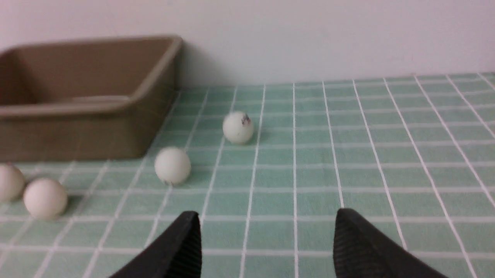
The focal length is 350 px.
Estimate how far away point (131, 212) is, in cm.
37.2
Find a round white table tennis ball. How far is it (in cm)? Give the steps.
Pixel: (238, 126)
Endpoints: (238, 111), (238, 144)
Apparent size = 144 - 111 = 33 px
Actual size ≈ 4.1 cm
Depth = focal length * actual size / apparent size = 350 * 4.1 / 33 = 43.5 cm
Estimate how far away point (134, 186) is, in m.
0.406
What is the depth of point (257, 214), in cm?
35.4
